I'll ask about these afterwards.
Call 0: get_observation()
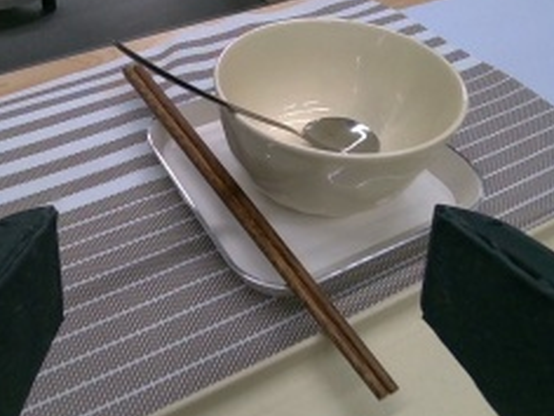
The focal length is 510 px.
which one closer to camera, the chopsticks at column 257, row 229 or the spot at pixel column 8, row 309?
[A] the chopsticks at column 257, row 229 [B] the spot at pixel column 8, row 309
B

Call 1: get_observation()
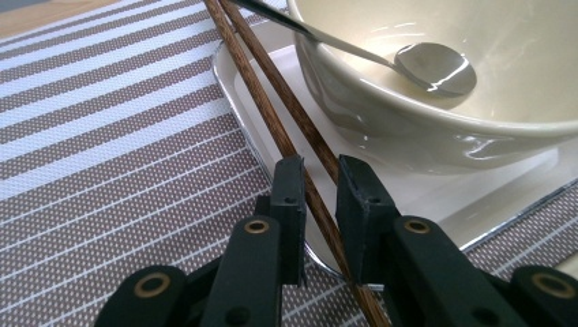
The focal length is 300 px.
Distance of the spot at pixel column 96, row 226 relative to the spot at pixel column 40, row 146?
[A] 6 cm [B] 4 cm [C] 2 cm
A

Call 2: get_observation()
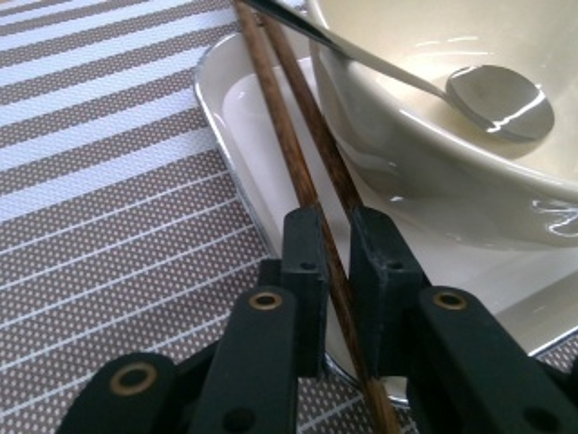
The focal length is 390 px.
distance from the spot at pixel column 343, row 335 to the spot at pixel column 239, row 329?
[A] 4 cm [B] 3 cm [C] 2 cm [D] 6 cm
A

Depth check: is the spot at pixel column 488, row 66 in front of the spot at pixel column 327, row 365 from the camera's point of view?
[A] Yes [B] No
B

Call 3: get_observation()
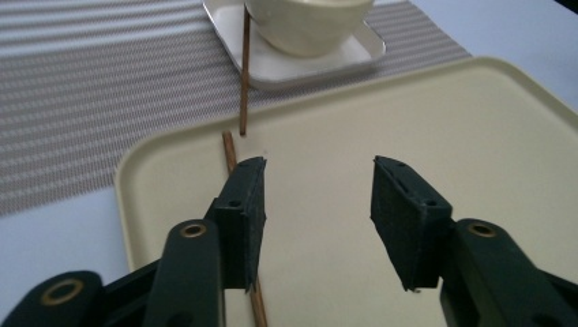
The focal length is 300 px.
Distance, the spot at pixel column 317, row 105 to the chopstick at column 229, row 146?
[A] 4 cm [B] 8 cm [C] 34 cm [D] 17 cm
B

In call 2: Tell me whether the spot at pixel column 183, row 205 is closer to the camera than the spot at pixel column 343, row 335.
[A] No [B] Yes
A

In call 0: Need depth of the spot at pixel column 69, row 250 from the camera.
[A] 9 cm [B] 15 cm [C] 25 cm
C

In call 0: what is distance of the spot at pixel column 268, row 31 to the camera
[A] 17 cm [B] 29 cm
B

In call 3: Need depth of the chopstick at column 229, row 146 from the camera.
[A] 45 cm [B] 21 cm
B

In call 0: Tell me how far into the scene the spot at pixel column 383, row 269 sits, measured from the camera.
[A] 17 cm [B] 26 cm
B

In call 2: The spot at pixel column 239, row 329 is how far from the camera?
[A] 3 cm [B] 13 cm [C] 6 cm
C

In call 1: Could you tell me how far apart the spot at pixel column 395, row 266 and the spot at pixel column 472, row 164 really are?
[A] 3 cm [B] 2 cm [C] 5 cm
C

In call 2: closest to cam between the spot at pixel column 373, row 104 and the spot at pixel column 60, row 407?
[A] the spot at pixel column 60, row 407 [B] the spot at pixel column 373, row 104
B

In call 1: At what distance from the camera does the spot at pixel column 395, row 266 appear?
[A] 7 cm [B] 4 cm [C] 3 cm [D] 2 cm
A

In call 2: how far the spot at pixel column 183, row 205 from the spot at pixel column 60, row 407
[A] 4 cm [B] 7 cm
B

